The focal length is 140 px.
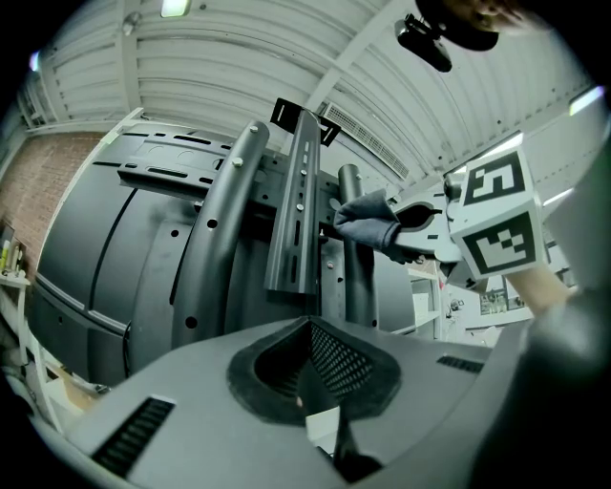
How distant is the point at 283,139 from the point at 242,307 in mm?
1878

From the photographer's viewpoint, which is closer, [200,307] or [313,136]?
[200,307]

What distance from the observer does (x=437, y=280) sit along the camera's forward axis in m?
1.40

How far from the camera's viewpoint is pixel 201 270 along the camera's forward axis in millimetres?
109

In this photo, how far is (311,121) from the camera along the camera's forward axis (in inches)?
14.69

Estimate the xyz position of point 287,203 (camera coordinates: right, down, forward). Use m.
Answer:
(-0.031, -0.068, 0.231)

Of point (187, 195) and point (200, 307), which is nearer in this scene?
point (200, 307)

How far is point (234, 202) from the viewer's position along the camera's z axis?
0.15 metres

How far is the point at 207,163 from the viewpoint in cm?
19.3

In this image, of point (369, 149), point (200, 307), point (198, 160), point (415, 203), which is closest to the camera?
point (200, 307)

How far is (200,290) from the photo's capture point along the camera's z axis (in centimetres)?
10.3

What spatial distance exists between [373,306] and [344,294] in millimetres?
96

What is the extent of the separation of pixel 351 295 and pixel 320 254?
0.11 meters

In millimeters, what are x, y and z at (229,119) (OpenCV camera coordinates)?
(-880, -1440, 1225)

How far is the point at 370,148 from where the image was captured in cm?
123.5

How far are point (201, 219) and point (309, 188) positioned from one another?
197mm

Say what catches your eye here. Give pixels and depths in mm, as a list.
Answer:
- brackets [293,210]: 233 mm

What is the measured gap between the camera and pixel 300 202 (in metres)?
0.25
